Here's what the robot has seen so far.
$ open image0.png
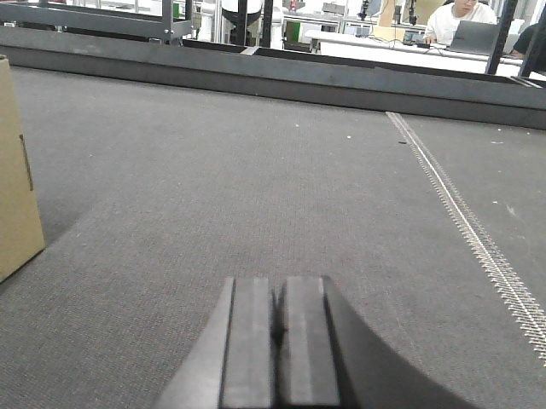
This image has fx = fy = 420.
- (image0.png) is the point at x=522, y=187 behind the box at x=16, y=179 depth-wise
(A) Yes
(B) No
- (A) Yes
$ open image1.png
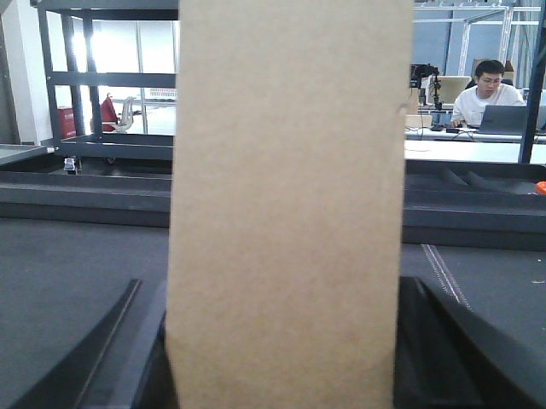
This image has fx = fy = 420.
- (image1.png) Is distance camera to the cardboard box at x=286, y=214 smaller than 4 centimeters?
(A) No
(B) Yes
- (A) No
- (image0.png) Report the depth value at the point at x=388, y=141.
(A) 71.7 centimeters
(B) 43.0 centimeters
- (A) 71.7 centimeters
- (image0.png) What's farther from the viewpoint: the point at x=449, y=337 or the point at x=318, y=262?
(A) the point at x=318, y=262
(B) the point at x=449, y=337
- (A) the point at x=318, y=262
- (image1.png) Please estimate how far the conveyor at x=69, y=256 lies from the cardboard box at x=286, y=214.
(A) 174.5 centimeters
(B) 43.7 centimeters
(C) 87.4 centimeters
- (C) 87.4 centimeters
